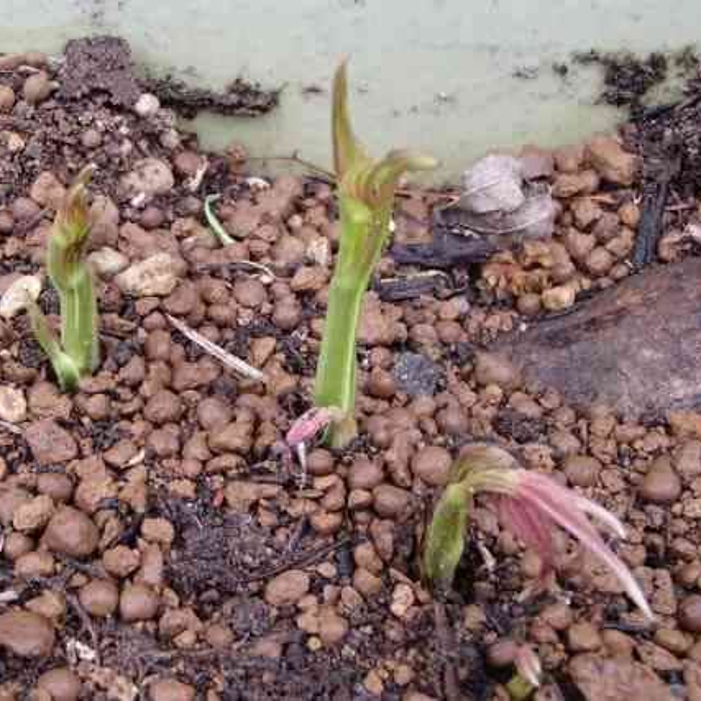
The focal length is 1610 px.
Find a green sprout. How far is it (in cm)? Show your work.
Pixel: (355, 256)
Endpoints: (335, 447), (345, 63)
Apparent span = √((345 − 335)² + (447 − 63)²) = 384 px
Physical span ≈ 8.4 cm
Depth = focal length × physical span / apparent span = 1610 × 8.4 / 384 = 35.2 cm
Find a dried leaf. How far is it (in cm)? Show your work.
Pixel: (493, 186)
Endpoints: (460, 204), (521, 169)
Apparent span = √((521 − 460)² + (204 − 169)²) = 70 px
Physical span ≈ 2.0 cm
Depth = focal length × physical span / apparent span = 1610 × 2.0 / 70 = 46.0 cm
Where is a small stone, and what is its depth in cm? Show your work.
Pixel: (151, 276)
Endpoints: (119, 286), (186, 266)
Apparent span = √((186 − 119)² + (286 − 266)²) = 70 px
Physical span ≈ 1.9 cm
Depth = focal length × physical span / apparent span = 1610 × 1.9 / 70 = 43.7 cm
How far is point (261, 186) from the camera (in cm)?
47.6
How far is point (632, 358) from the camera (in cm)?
42.3
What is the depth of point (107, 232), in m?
0.44
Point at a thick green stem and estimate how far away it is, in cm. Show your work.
Pixel: (345, 320)
Endpoints: (332, 445), (355, 202)
Apparent span = √((355 − 332)² + (445 − 202)²) = 244 px
Physical span ≈ 5.6 cm
Depth = focal length × physical span / apparent span = 1610 × 5.6 / 244 = 37.0 cm
